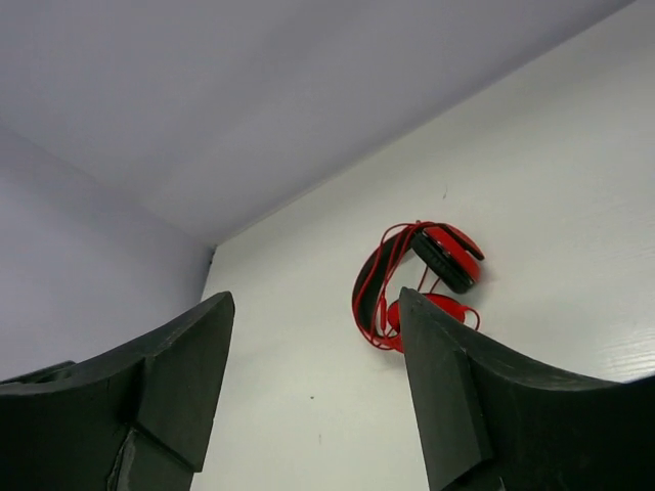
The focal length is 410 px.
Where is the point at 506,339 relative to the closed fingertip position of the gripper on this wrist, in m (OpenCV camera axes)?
(0.192, 0.077, 0.276)

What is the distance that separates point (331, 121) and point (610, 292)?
1.751ft

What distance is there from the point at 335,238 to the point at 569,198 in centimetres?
38.2

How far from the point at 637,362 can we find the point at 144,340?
400 mm

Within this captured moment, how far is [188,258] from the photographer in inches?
42.52

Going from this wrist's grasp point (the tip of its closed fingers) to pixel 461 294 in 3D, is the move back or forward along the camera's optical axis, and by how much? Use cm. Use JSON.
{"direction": "forward", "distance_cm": 31.7}

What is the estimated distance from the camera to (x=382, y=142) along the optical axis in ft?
2.56

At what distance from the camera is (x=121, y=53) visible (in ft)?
2.23

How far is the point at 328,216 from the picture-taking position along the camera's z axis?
784mm

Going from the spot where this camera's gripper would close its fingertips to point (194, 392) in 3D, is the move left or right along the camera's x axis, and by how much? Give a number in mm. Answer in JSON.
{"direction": "left", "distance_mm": 31}

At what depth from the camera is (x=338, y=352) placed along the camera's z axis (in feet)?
1.92

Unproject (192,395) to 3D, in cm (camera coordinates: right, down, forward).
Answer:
(-3.6, 3.9, 10.6)

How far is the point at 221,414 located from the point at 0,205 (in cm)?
60.5

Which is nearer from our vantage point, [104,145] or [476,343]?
[476,343]

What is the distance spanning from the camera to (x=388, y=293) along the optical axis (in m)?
0.57

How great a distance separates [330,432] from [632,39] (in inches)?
25.10

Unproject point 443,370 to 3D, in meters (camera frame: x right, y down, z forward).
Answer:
(0.026, 0.028, 0.093)

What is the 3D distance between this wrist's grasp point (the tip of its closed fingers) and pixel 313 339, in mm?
500

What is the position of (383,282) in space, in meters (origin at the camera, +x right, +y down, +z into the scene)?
(0.076, 0.048, 0.571)

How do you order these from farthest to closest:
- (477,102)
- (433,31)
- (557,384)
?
(477,102)
(433,31)
(557,384)

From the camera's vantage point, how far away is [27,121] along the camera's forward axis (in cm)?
81.8

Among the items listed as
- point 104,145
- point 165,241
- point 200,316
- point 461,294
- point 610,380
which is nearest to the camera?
point 200,316

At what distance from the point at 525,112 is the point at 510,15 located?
0.477ft

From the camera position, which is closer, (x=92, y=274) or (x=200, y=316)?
(x=200, y=316)

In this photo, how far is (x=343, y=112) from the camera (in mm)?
736

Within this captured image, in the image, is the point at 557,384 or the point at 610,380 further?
the point at 610,380

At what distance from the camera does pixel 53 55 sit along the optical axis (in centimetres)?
69.7
